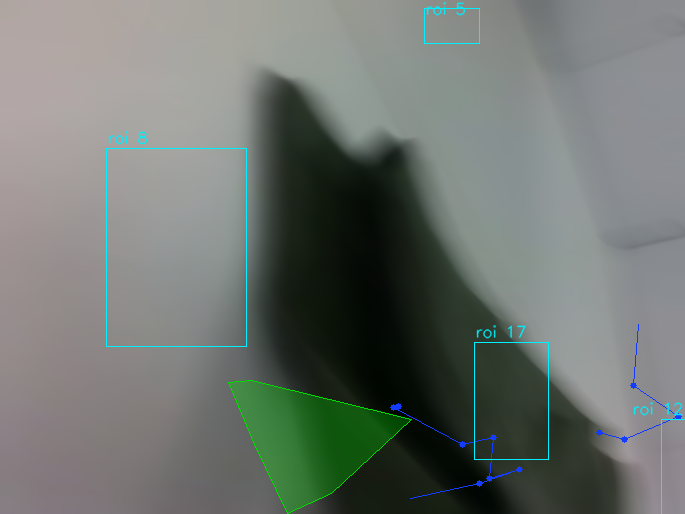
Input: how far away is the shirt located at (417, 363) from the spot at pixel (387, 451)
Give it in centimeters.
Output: 5.5 cm
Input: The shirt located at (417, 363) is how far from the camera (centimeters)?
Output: 25.5 cm
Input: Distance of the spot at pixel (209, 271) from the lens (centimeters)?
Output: 18.6 cm
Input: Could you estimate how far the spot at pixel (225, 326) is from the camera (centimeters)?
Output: 18.7 cm
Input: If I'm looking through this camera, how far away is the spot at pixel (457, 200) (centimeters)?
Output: 41.4 cm
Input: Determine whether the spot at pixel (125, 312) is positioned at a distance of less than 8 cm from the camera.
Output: no
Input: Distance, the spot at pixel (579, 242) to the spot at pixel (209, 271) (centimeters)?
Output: 71.5 cm
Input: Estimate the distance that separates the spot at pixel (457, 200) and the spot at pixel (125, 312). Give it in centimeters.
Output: 29.3 cm
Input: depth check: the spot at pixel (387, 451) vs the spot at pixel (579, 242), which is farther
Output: the spot at pixel (579, 242)
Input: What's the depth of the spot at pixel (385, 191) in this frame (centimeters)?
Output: 26.1 cm
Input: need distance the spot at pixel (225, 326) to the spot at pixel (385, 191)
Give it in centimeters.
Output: 10.2 cm
